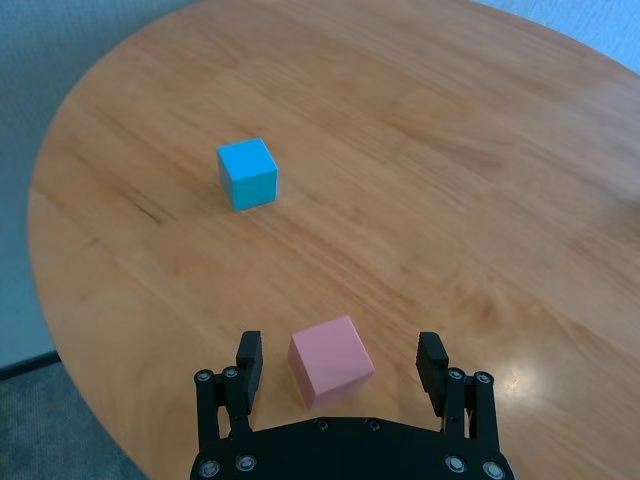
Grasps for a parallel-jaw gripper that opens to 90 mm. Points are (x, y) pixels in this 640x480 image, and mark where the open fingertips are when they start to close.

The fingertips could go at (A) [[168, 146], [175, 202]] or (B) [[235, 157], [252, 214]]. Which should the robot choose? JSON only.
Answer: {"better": "B", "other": "misses"}

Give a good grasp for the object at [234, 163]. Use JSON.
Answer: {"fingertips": [[208, 193], [284, 174]]}

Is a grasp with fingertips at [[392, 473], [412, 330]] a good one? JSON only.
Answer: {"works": false, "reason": "misses"}

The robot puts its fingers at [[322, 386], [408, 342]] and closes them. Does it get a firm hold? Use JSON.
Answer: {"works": false, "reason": "finger_hits_object"}

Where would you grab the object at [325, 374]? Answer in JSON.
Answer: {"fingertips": [[276, 389], [371, 351]]}

